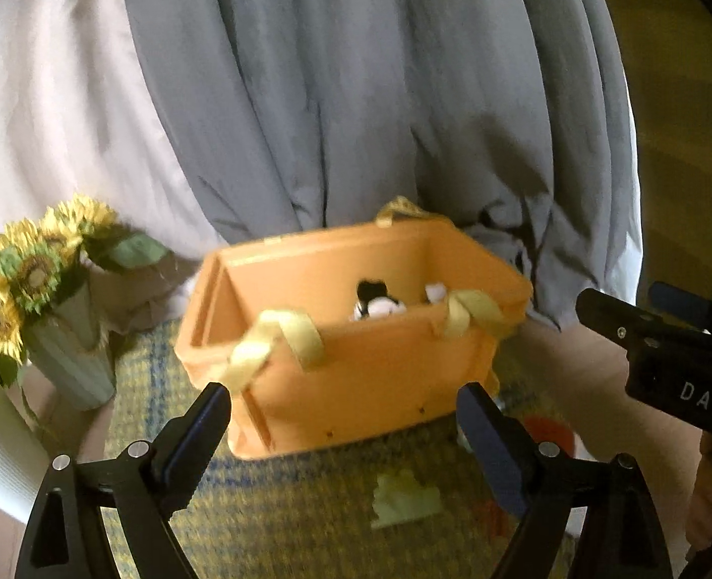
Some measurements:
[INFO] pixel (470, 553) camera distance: 16.7 cm
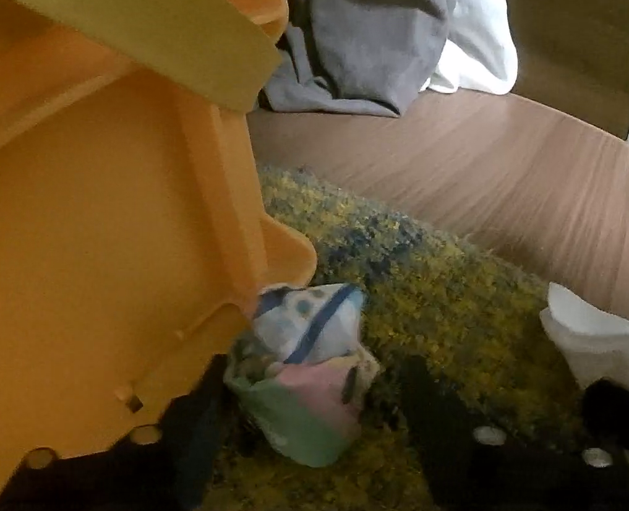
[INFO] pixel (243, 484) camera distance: 10.9 cm
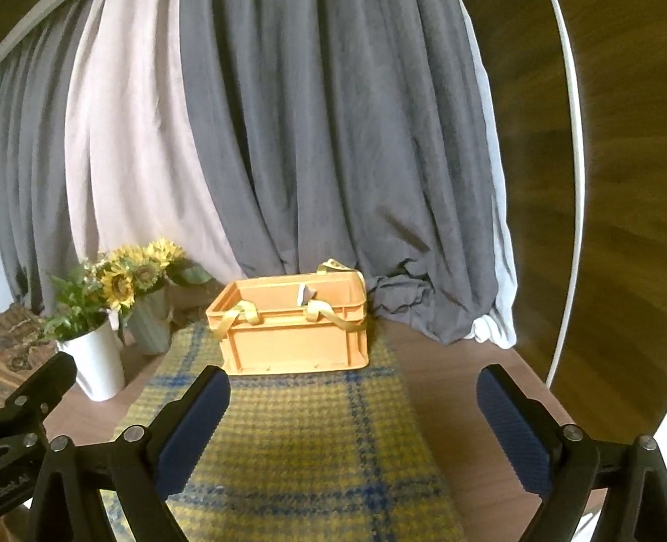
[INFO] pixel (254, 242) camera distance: 74.2 cm
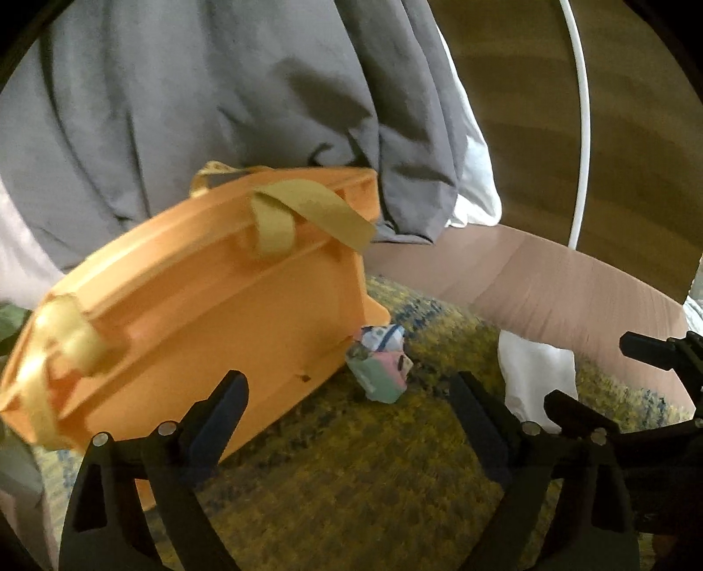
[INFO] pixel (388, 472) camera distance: 14.4 cm
